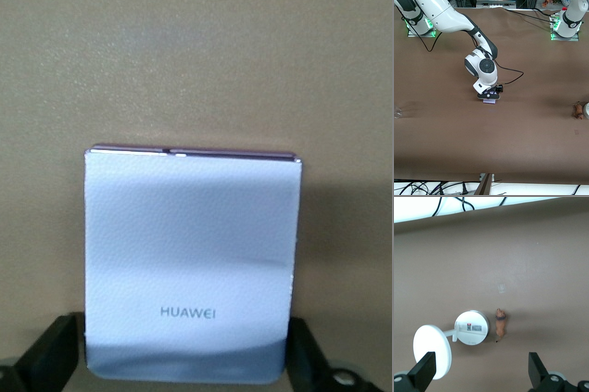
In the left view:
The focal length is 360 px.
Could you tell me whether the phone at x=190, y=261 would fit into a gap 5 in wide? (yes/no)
yes

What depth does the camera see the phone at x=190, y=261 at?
12.8 cm or so.

